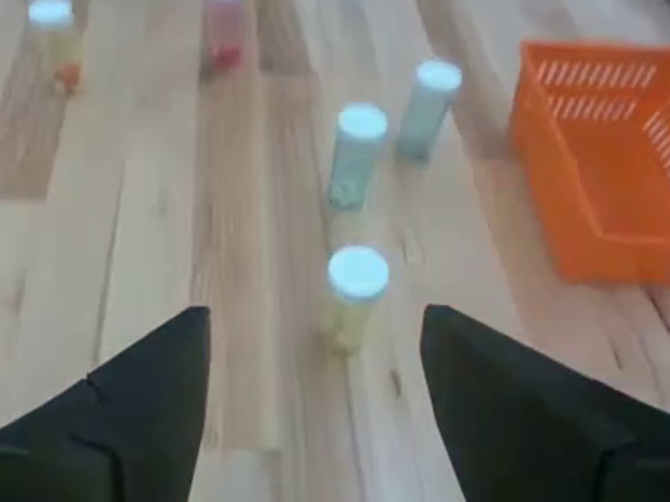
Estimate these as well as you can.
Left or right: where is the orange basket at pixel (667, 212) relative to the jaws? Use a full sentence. In the photo, the orange basket at pixel (667, 212) is found to the right of the gripper.
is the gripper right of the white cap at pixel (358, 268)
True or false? false
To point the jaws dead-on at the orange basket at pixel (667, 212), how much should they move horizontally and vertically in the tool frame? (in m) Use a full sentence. The gripper should go 0.239 m to the right and 0.062 m down.
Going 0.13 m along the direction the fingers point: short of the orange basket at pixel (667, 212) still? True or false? true
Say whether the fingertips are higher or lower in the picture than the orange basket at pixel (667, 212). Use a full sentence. In the picture, the fingertips appear lower than the orange basket at pixel (667, 212).
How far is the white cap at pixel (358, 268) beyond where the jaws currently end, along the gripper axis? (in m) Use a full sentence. In the pointing direction, the distance still to close between the jaws and the white cap at pixel (358, 268) is 0.138 m.
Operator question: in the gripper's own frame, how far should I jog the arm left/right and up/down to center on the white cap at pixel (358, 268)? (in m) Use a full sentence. It's 0.032 m to the right and 0.052 m down in the gripper's frame.
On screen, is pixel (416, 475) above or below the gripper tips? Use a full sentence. Pixel (416, 475) appears below the gripper tips in the picture.
